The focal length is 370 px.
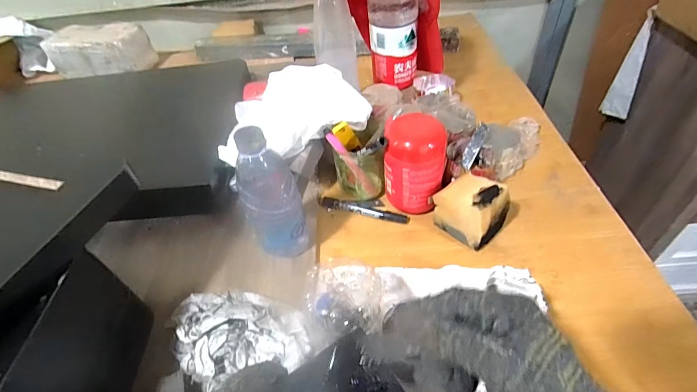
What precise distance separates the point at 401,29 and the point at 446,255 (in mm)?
404

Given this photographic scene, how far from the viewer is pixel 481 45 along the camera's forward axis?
915mm

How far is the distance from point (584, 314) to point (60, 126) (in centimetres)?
81.5

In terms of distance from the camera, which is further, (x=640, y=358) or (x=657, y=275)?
(x=657, y=275)

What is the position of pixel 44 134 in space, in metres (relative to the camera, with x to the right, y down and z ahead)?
(-0.488, -0.099, 0.588)

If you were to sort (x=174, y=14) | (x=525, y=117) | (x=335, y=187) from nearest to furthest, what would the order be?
(x=335, y=187) < (x=525, y=117) < (x=174, y=14)

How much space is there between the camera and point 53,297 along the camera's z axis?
1.029 ft

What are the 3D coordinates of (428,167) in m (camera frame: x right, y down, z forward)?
(0.106, -0.038, 0.484)

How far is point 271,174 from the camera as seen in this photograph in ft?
1.36

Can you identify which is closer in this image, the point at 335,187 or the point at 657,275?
the point at 657,275

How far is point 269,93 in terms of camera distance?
0.57 metres

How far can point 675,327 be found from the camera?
0.41m

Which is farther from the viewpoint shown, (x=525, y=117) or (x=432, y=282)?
(x=525, y=117)

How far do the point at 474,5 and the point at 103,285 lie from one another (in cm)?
109.4

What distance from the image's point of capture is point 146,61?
36.94 inches

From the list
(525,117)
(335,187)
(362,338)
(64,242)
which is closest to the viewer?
(362,338)

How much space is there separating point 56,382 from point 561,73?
55.24 inches

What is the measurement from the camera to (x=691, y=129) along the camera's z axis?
33.71 inches

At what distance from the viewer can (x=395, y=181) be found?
512 millimetres

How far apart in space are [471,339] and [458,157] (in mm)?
380

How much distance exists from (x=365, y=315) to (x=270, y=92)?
378mm

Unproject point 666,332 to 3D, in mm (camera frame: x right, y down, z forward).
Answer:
(352, 151, 405)

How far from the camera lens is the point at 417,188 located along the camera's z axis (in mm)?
503
